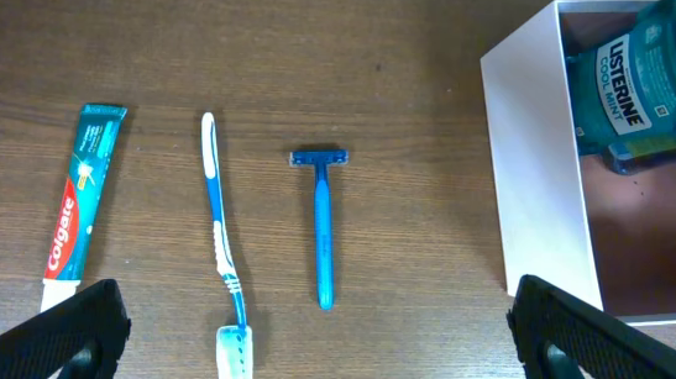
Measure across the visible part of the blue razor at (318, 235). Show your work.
Real size ≈ 11.1 cm
Edges: (318, 151), (318, 305)
Apparent size = 305 - 151 = 154 px
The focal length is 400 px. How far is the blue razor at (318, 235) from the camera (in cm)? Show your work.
Depth = focal length · real size / apparent size = 400 · 11.1 / 154 = 28.8 cm
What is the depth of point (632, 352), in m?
0.06
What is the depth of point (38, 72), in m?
0.30
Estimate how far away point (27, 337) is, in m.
0.07
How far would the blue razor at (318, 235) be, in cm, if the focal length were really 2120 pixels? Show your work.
Depth = focal length · real size / apparent size = 2120 · 11.1 / 154 = 152.8 cm
